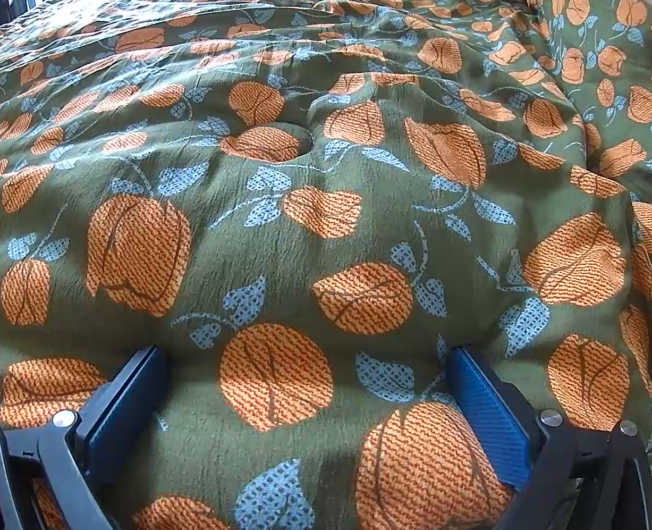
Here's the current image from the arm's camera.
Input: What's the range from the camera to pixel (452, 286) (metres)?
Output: 0.107 m
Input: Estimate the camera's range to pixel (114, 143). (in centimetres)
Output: 14.2 cm
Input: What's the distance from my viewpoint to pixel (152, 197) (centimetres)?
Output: 11.5 cm
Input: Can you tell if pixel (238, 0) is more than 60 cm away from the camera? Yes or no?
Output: No
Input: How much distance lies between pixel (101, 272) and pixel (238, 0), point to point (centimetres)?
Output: 48.7 cm
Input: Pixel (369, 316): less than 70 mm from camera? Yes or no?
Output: No
